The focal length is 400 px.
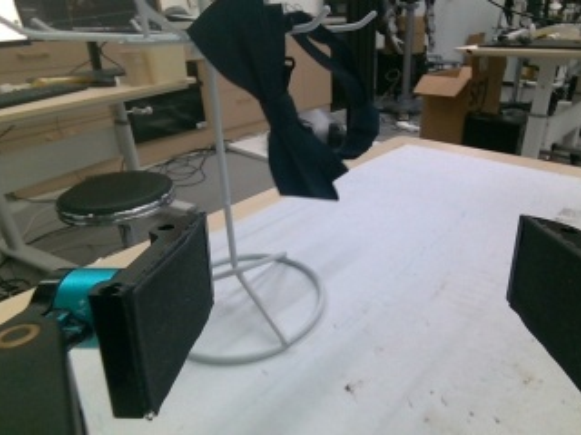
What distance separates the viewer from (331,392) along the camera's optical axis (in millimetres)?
248

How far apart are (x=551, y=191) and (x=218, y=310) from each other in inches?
17.43

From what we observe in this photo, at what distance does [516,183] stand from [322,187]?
41.6 centimetres

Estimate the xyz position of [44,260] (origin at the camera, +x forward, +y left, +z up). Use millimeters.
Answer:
(1530, 910, -158)

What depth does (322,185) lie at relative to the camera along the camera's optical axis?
22.2 centimetres

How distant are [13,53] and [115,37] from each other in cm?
228.6

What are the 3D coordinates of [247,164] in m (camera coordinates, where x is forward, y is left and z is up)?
(2.577, 0.271, 0.347)

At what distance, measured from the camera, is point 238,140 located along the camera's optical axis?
2.944 metres

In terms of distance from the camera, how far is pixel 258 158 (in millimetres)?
2635

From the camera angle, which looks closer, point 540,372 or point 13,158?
point 540,372

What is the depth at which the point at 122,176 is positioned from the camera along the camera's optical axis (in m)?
1.269

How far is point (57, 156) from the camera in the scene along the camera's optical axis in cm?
168.6

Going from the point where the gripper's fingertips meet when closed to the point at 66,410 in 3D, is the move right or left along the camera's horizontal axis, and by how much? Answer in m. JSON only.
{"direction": "left", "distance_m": 0.044}

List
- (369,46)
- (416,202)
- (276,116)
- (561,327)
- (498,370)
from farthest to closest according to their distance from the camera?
(369,46) → (416,202) → (498,370) → (276,116) → (561,327)

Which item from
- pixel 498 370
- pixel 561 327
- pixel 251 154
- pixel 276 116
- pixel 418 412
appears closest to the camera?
pixel 561 327

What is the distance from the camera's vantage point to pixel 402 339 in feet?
0.925

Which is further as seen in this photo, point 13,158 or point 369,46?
point 13,158

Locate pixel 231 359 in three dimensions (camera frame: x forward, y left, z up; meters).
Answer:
(0.275, 0.040, -0.098)

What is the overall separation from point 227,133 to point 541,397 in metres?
2.903

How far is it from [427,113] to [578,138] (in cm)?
121.8

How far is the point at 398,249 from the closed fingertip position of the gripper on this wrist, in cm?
29.3

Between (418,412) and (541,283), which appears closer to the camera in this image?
(541,283)

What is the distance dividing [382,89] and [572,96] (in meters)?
1.758

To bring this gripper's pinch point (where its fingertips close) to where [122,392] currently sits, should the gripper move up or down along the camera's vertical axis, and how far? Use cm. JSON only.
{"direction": "down", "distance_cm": 2.2}

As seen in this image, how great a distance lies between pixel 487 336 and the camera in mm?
278

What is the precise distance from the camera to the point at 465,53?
1.845 meters

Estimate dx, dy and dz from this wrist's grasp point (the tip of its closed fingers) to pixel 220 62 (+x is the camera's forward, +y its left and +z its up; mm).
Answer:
(92, 54, 87)
